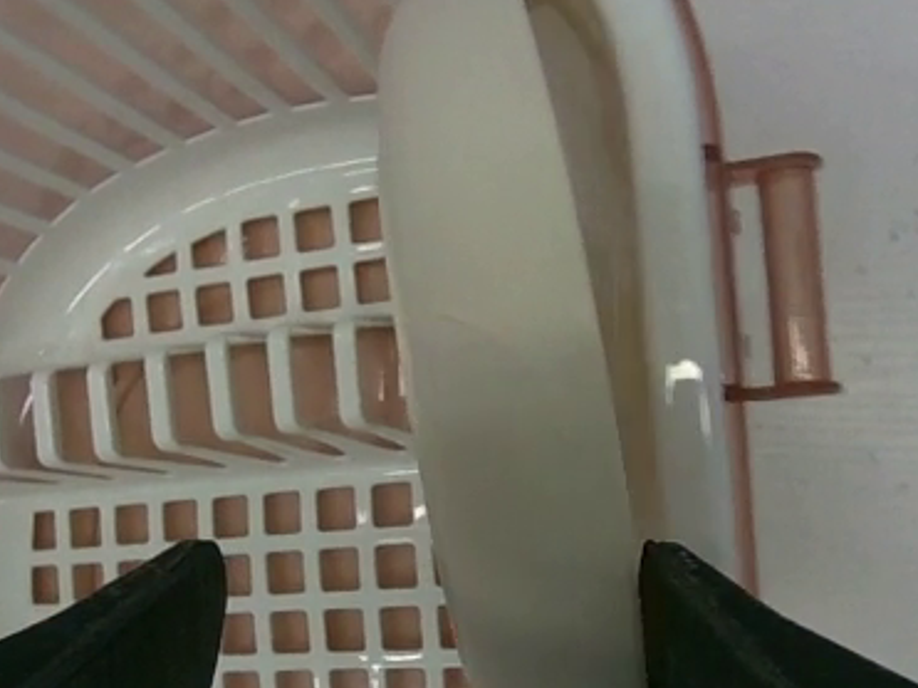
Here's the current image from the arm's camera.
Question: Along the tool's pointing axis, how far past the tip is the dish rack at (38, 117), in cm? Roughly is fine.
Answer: 18 cm

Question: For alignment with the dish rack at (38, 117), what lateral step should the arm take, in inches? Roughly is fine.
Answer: left 5 in

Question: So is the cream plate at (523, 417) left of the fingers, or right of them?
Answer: right

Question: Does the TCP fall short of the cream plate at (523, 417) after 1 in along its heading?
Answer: no

